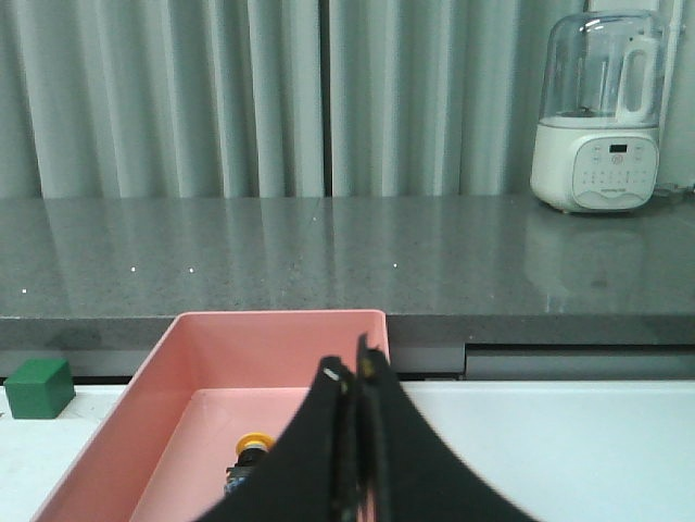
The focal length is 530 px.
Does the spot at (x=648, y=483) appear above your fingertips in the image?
No.
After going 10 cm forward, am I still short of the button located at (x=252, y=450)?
Yes
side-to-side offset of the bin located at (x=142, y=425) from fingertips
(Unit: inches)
Looks like 7.5 in left.
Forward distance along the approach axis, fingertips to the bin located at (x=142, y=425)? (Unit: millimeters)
311 mm forward.
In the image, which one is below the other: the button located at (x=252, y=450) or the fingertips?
The button located at (x=252, y=450) appears below the fingertips in the image.
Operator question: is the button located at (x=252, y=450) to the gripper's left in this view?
Yes
